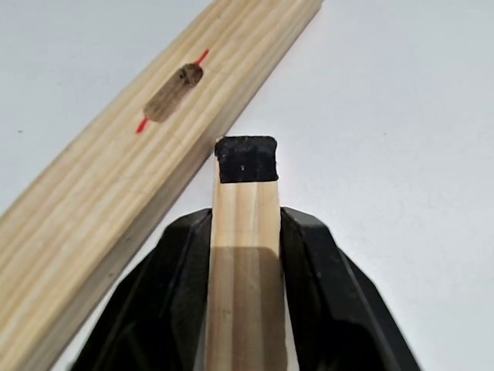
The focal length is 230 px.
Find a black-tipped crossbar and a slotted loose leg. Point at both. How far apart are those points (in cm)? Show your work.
Black-tipped crossbar: pixel (245, 209), depth: about 9.1 cm
Slotted loose leg: pixel (147, 131), depth: about 9.5 cm
Offset in the image plane: about 5.0 cm
Depth offset = 9.5 - 9.1 = 0.4 cm
Total distance = sqrt(offset in the image plane^2 + depth offset^2) = sqrt(5.0^2 + 0.4^2) = 5.0 cm
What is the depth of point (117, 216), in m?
0.08
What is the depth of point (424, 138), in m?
0.11
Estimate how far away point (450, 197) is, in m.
0.10
